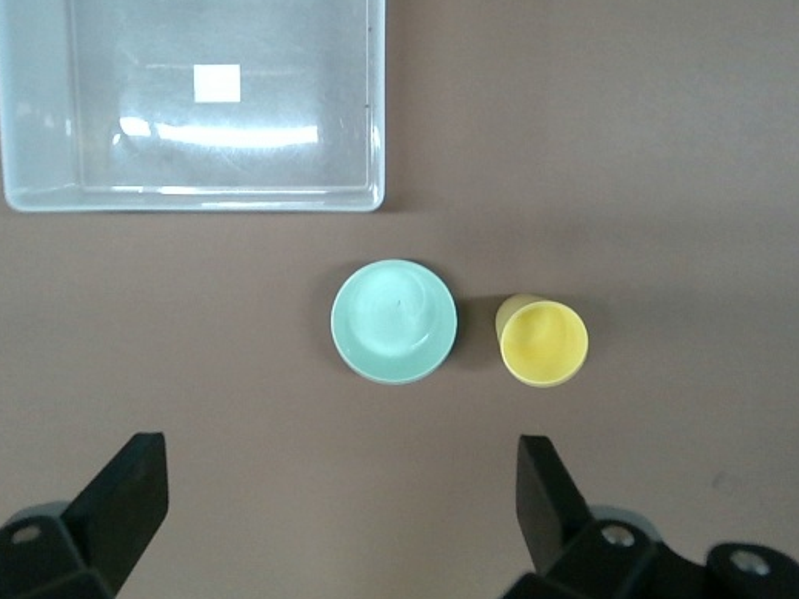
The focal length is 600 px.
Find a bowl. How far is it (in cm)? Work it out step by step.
Pixel: (396, 322)
Opposite edges: (331, 321), (458, 321)
Apparent size = 458 - 331 = 127 px
Real size ≈ 12.2 cm
Distance = focal length * real size / apparent size = 600 * 12.2 / 127 = 57.6 cm
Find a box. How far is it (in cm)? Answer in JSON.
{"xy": [31, 53], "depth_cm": 52.2}
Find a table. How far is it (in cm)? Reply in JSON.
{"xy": [342, 456], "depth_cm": 62.2}
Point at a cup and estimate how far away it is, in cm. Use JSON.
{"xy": [544, 341], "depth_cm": 57.2}
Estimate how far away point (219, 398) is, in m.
0.616
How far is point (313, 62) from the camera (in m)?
0.578
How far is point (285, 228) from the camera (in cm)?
59.7
